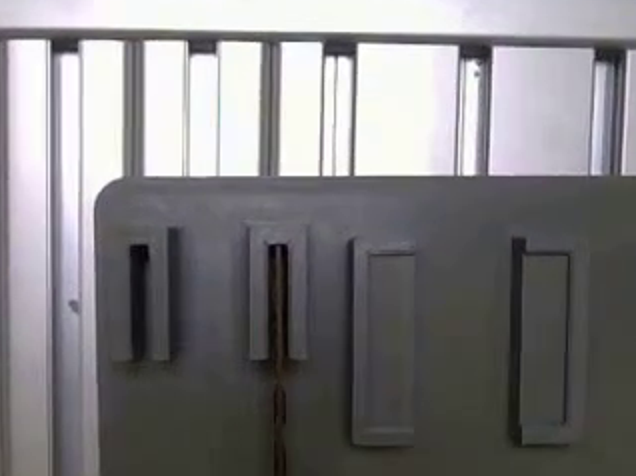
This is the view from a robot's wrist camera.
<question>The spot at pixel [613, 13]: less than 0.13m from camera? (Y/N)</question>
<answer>N</answer>
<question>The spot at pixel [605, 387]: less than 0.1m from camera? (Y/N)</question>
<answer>N</answer>
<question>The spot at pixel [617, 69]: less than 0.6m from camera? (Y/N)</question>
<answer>Y</answer>
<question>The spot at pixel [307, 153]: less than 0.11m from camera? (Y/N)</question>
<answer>N</answer>
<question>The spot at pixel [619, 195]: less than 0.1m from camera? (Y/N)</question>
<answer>N</answer>
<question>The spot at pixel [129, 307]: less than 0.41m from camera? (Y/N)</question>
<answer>Y</answer>
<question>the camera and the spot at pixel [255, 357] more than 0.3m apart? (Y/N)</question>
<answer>N</answer>
